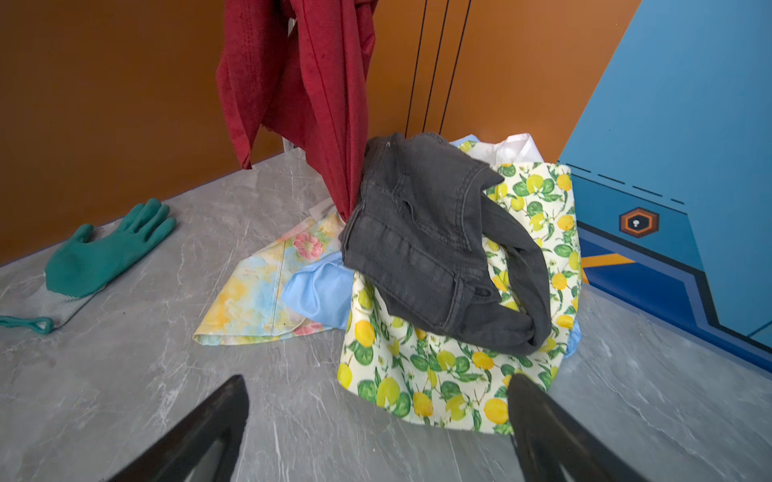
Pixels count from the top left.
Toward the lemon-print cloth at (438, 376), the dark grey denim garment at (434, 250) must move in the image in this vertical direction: down.
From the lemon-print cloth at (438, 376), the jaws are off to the left as seen in the photo.
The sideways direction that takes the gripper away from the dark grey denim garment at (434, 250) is left.
